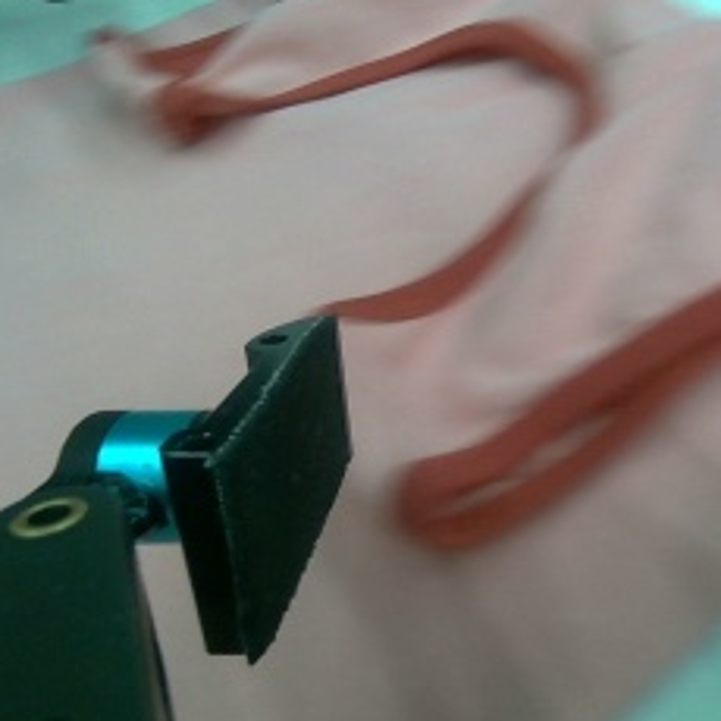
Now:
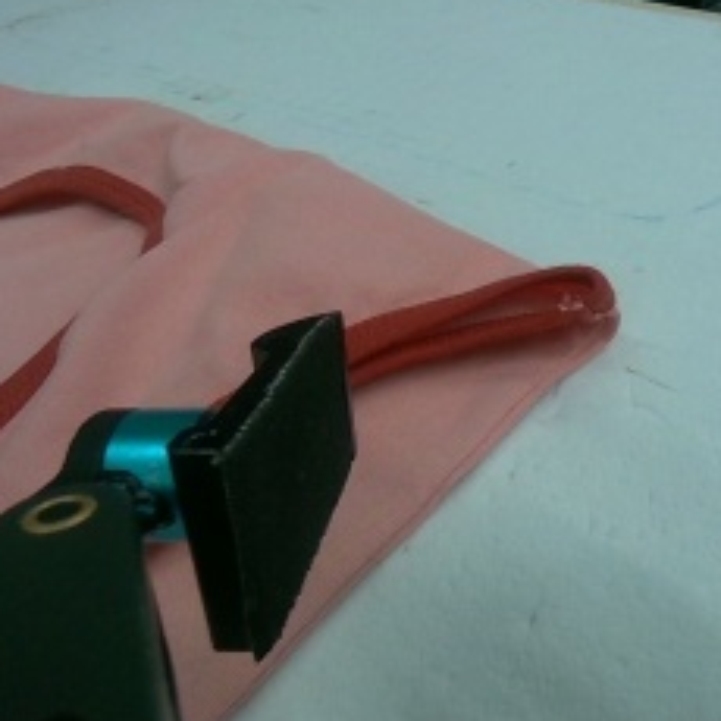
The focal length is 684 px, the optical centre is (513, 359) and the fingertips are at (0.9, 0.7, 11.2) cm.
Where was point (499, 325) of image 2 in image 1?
out of view
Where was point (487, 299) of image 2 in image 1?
out of view
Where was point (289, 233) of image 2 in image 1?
out of view
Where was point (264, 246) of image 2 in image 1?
out of view
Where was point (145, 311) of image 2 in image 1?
[612, 184]
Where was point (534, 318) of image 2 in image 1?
out of view
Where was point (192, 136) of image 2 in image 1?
out of view
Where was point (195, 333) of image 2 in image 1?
[660, 219]
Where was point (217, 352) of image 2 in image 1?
[695, 243]
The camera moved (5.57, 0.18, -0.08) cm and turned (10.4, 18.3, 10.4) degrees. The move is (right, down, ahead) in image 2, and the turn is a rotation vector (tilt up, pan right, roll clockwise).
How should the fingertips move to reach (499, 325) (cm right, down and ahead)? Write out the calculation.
Same point in image 1: out of view, so can't triangulate
Depth by eye ≈ 16.6 cm
Right of the camera = (x - centre x) * depth / focal length = (499 - 513) * 16.6 / 684 = -0.3 cm
Down from the camera = (y - centre y) * depth / focal length = (325 - 359) * 16.6 / 684 = -0.8 cm
From the fingertips = (right, down, depth) - fingertips = (-0.3, -0.8, 16.6) - (0.9, 0.7, 11.2) = (-1.2, -1.5, 5.4) cm
Between the fingers? no
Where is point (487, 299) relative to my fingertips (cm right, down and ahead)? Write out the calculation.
Same point in image 1: out of view, so can't triangulate
Depth by eye ≈ 16.3 cm
Right of the camera = (x - centre x) * depth / focal length = (487 - 513) * 16.3 / 684 = -0.6 cm
Down from the camera = (y - centre y) * depth / focal length = (299 - 359) * 16.3 / 684 = -1.4 cm
From the fingertips = (right, down, depth) - fingertips = (-0.6, -1.4, 16.3) - (0.9, 0.7, 11.2) = (-1.5, -2.1, 5.1) cm
Between the fingers? no
